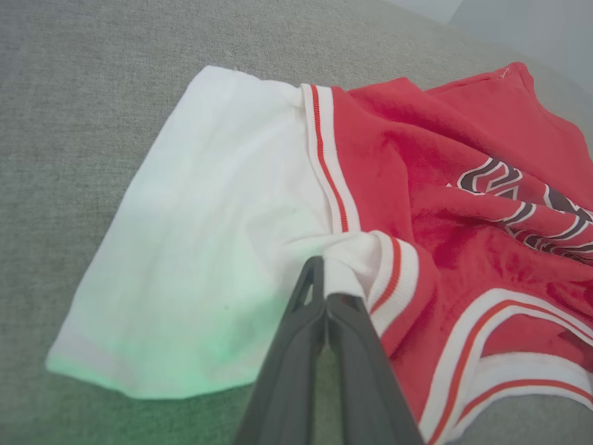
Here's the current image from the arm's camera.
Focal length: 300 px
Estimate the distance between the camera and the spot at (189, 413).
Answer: 10.0 centimeters
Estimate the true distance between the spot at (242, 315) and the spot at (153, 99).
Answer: 10.4 centimeters
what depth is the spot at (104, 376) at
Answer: 9.7 centimeters
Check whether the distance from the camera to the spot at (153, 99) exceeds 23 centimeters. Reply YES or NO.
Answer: NO
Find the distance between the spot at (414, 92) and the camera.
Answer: 16.9 centimeters
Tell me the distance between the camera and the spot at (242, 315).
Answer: 10.7 centimeters
